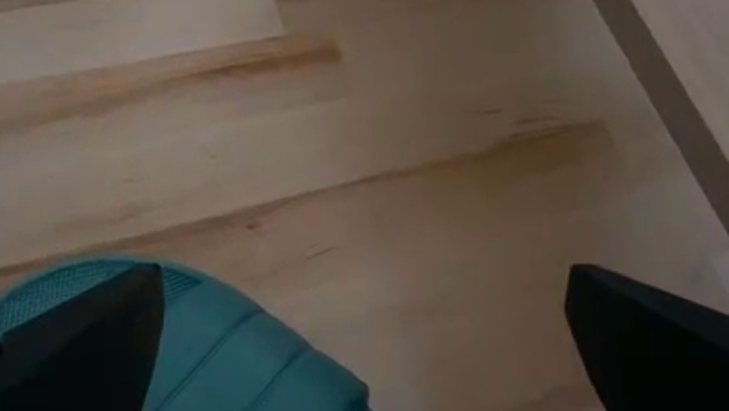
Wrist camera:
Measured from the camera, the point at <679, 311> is 9 cm away.
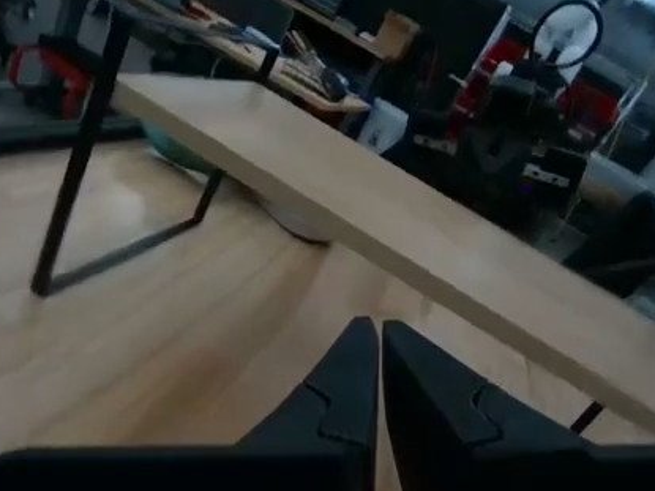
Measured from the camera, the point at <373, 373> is 8 cm away.
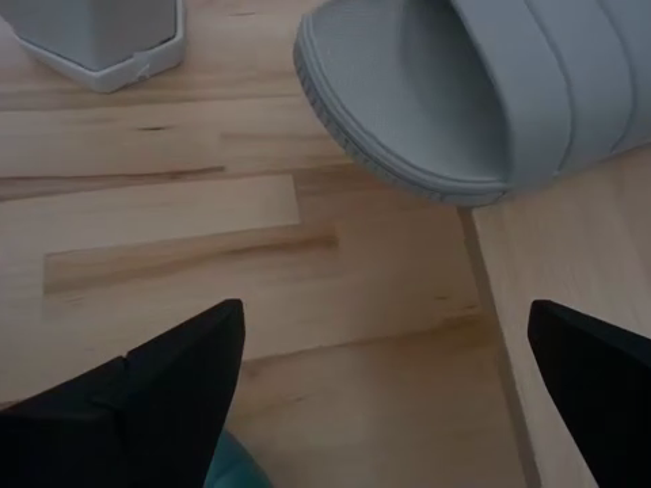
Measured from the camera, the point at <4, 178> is 32 cm away.
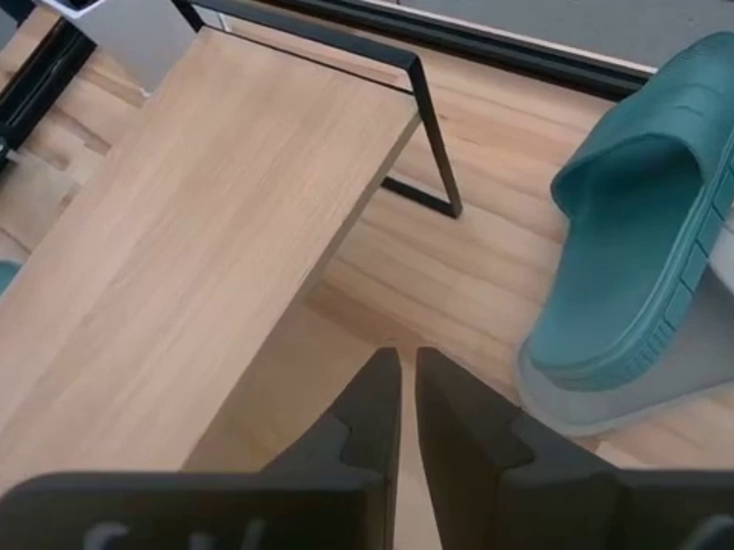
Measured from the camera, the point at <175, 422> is 26 cm away.
